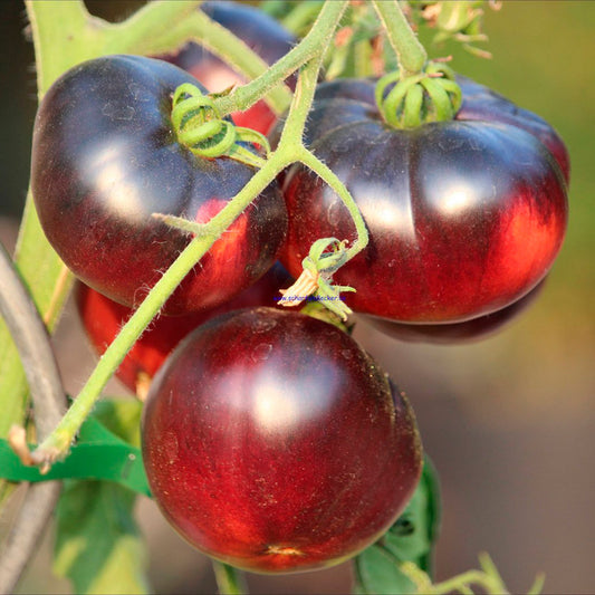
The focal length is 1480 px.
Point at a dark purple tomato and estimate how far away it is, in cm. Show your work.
Pixel: (431, 205)
Edge pixels: (286, 176), (563, 232)
Apparent size = sqrt((563 - 286)**2 + (232 - 176)**2) = 283 px
Physical size ~ 6.9 cm
Distance from the camera = focal length * physical size / apparent size = 1480 * 6.9 / 283 = 36.1 cm
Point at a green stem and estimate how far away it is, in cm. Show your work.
Pixel: (150, 313)
Edge pixels: (36, 460), (277, 159)
Apparent size = sqrt((277 - 36)**2 + (460 - 159)**2) = 386 px
Physical size ~ 8.2 cm
Distance from the camera = focal length * physical size / apparent size = 1480 * 8.2 / 386 = 31.4 cm
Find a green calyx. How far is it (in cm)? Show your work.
Pixel: (211, 128)
Edge pixels: (172, 101), (264, 163)
Apparent size = sqrt((264 - 172)**2 + (163 - 101)**2) = 111 px
Physical size ~ 2.6 cm
Distance from the camera = focal length * physical size / apparent size = 1480 * 2.6 / 111 = 34.7 cm
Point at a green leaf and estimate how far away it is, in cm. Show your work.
Pixel: (403, 543)
Edge pixels: (373, 593), (437, 477)
Apparent size = sqrt((437 - 373)**2 + (593 - 477)**2) = 132 px
Physical size ~ 3.8 cm
Distance from the camera = focal length * physical size / apparent size = 1480 * 3.8 / 132 = 42.6 cm
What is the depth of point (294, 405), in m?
0.36
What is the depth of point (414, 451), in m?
0.38
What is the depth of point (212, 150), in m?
0.35
